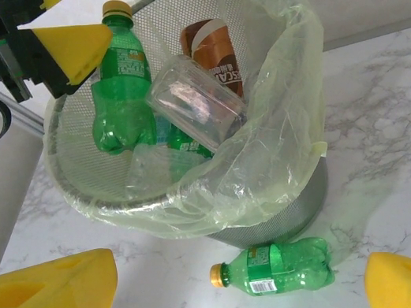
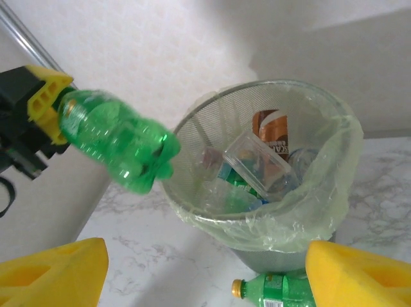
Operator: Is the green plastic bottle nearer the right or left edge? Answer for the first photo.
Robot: right
